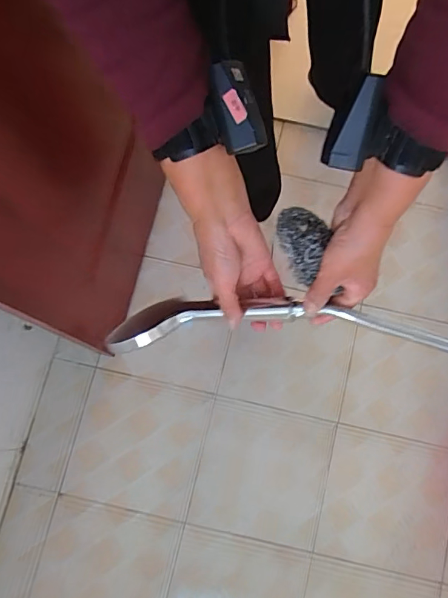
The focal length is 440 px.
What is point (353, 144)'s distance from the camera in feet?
1.179

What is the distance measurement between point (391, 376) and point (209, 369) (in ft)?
1.469

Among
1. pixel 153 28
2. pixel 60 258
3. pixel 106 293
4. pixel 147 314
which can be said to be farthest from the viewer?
pixel 106 293

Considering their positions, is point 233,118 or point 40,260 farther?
point 40,260

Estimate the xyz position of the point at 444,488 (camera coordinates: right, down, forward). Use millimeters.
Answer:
(520, 448, 938)

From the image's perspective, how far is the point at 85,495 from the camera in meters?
1.003

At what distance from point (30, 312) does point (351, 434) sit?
0.730 meters

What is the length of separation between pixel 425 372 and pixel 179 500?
666 mm

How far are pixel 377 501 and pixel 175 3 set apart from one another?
97.8cm

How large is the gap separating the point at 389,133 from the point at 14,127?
0.541 metres

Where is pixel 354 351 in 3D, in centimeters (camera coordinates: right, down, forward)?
(32.6, 13.7, 104.2)

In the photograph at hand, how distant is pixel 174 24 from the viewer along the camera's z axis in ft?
1.240

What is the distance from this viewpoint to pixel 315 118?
1182 mm

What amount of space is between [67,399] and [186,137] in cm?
85.5

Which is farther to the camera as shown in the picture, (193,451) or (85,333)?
(193,451)

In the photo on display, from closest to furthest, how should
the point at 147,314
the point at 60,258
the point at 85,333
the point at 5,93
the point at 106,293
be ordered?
the point at 147,314 → the point at 5,93 → the point at 60,258 → the point at 85,333 → the point at 106,293

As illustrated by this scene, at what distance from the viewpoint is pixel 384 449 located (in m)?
0.978

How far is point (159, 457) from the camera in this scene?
102.2 cm

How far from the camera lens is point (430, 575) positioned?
88.1cm

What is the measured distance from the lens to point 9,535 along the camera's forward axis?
3.219 ft

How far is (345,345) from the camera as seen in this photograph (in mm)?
1046

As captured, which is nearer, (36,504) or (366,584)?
(366,584)

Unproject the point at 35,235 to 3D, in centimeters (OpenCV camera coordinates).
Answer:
(-27.9, -8.7, 70.6)
